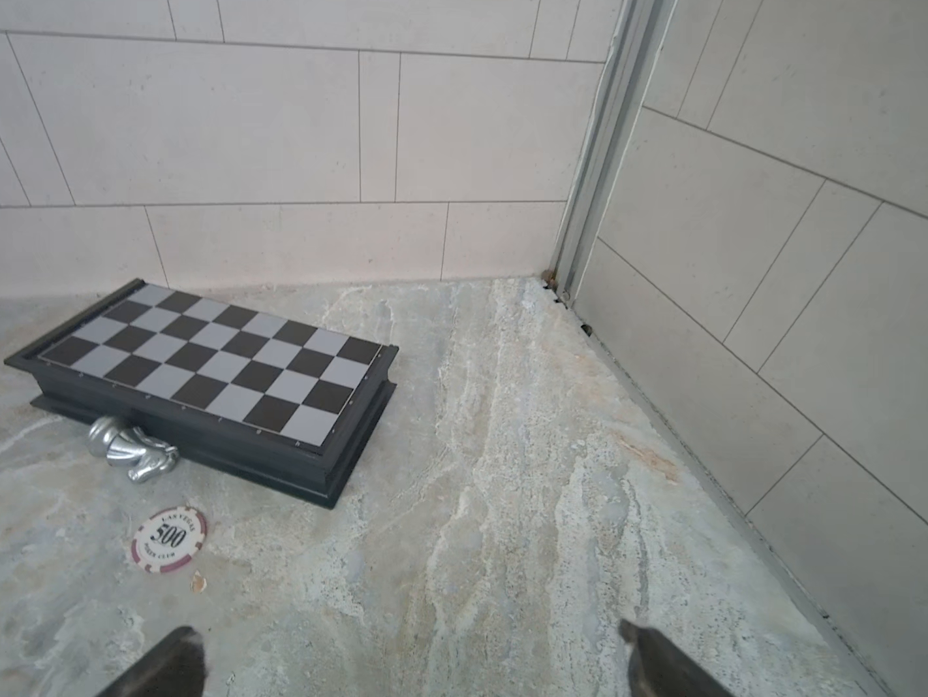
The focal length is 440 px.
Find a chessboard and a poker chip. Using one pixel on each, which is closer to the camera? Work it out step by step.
Chessboard: pixel (266, 392), depth ≈ 30.2 cm
Poker chip: pixel (170, 537), depth ≈ 26.3 cm
Compare the depths: 26.3 < 30.2
Answer: poker chip
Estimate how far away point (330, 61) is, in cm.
38.8
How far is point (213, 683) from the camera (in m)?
0.21
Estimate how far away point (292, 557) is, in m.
0.26
